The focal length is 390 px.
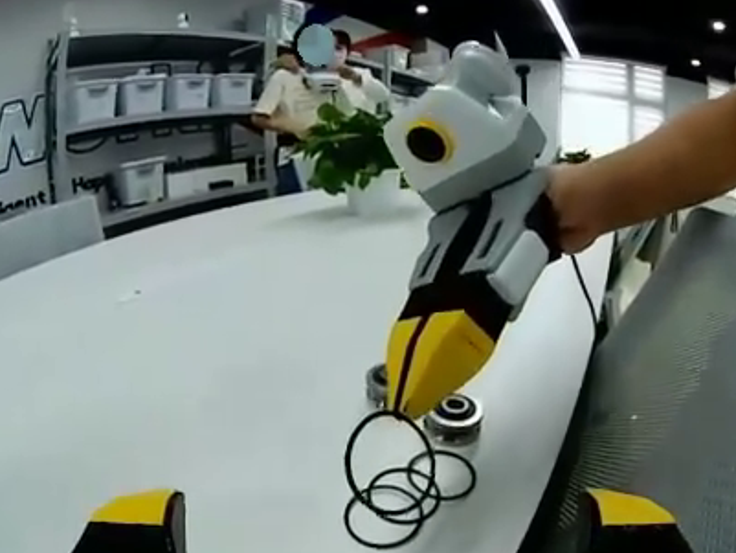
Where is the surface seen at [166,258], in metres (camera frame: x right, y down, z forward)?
(-0.415, -0.046, 0.723)

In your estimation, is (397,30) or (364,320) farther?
(397,30)

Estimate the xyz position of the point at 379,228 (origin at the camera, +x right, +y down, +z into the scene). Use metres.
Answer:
(0.024, -0.108, 0.871)

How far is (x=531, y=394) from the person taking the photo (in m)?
0.29

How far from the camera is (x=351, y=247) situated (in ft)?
2.40

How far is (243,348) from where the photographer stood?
0.37 meters

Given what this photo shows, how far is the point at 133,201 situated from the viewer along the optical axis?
6.737ft

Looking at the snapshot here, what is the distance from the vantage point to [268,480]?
21.4 cm

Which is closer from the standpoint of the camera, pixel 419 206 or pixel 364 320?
pixel 364 320

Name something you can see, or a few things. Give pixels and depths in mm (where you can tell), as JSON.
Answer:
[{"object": "plant", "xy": [353, 147], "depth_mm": 928}, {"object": "wheel", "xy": [456, 416], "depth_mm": 244}, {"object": "rings", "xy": [402, 487]}]

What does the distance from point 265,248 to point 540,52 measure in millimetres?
5854

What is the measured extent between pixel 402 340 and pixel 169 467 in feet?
0.61

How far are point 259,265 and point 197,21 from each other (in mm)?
3038

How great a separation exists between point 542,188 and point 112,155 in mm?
2854

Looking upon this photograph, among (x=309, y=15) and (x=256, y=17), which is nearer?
(x=256, y=17)

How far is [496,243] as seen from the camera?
16.8 centimetres

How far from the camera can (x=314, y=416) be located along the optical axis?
0.905 feet

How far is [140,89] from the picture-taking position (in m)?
1.76
